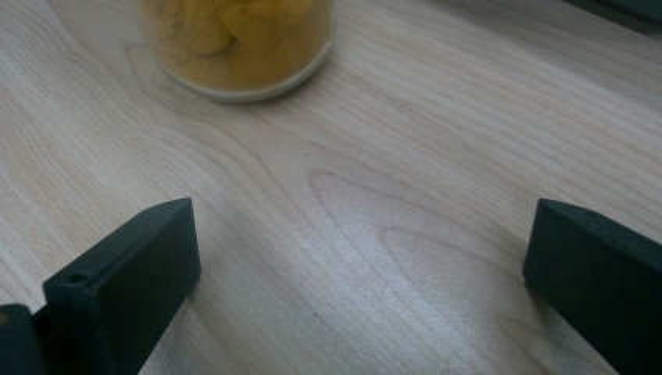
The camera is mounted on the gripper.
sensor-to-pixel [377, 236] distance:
101mm
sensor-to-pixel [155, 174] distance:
113mm
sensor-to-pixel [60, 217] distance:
106mm
